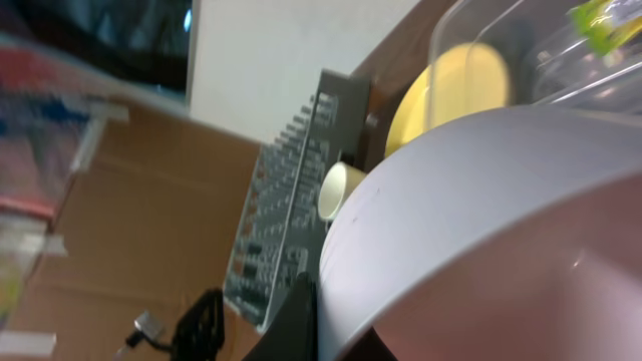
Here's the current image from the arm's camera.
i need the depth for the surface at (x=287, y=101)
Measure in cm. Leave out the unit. 92.1
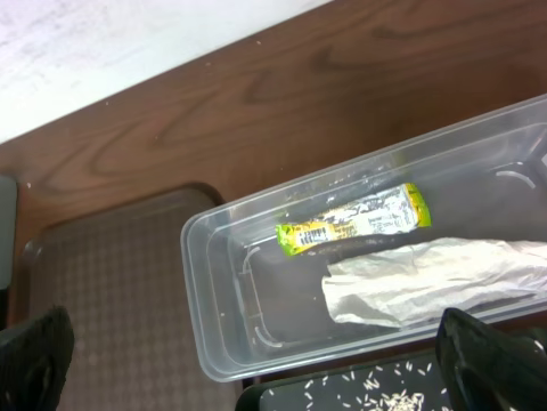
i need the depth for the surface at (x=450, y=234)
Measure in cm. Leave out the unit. 34.8
